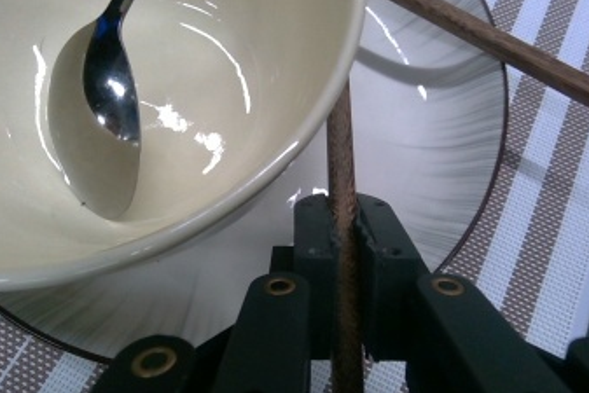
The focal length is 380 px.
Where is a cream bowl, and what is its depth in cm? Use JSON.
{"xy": [242, 58], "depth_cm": 13.7}
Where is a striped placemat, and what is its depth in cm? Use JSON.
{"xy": [530, 257], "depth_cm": 14.0}
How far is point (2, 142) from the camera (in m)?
0.112
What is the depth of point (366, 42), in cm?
14.7
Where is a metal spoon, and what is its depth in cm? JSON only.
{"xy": [93, 102], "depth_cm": 9.8}
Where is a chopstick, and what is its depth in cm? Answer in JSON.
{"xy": [561, 77], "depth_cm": 9.1}
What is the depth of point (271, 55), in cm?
12.6
